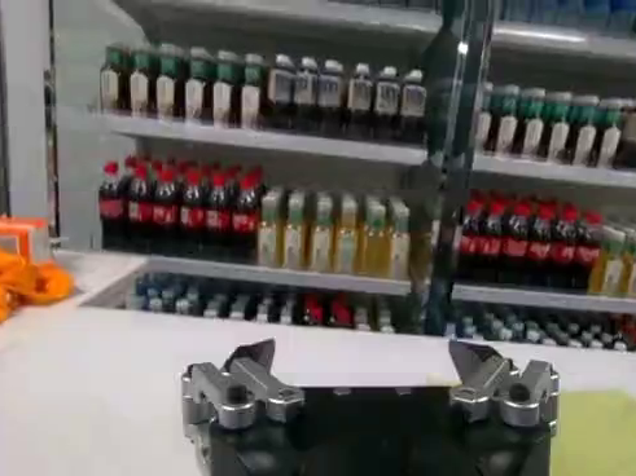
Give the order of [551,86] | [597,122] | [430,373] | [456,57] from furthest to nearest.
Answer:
[551,86], [597,122], [456,57], [430,373]

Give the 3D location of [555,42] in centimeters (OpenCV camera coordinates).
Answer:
(67.8, -56.1, 118.7)

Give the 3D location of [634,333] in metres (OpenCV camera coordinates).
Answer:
(0.987, 0.297, 1.272)

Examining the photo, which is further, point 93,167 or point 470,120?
point 93,167

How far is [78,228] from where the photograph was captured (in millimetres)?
1435

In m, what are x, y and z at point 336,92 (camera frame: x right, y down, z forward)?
(0.050, -0.390, 1.149)

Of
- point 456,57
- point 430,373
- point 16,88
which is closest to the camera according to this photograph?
point 430,373

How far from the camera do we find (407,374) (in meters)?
0.553

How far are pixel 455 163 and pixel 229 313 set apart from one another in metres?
0.758

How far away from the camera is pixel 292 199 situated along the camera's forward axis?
3.898 feet

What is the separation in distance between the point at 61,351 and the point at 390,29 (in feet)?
3.615

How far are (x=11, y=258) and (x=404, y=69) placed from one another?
118.5cm

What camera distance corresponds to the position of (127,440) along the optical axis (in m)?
0.392

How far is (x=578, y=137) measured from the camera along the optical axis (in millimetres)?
1155

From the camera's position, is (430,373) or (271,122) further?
(271,122)

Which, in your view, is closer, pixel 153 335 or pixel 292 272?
pixel 153 335

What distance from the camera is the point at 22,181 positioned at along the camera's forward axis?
164.6 cm

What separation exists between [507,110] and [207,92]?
2.680 feet

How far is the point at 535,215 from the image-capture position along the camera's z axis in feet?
3.890

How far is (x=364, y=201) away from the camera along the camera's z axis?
1277 millimetres

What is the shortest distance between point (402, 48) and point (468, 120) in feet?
1.423

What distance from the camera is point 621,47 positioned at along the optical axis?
3.898ft

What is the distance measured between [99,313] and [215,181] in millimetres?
601
